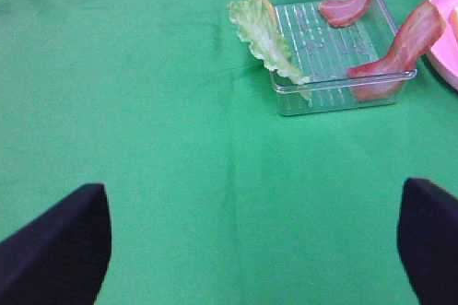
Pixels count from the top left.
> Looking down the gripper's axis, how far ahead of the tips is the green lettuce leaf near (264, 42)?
0.314 metres
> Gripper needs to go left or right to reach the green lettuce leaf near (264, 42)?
right
